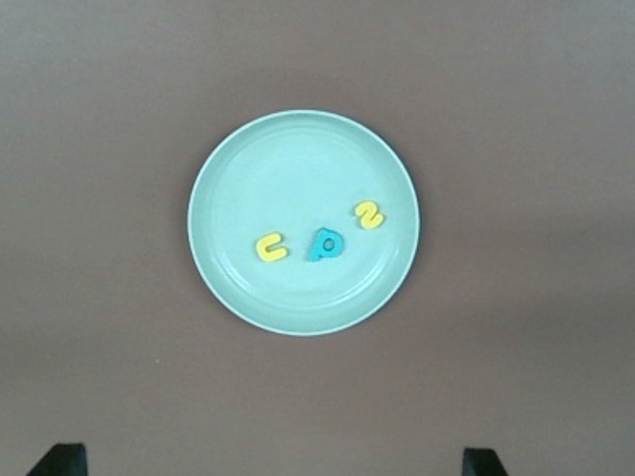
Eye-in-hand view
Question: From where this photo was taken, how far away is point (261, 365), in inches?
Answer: Roughly 23.7 in from the viewpoint.

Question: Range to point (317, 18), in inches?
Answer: 20.9 in or so.

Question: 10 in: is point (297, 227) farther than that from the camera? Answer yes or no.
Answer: yes

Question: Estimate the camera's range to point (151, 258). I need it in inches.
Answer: The depth is 22.8 in.

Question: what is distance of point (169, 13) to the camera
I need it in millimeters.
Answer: Around 530 mm.

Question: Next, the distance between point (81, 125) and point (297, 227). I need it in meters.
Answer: Somewhere around 0.208 m.

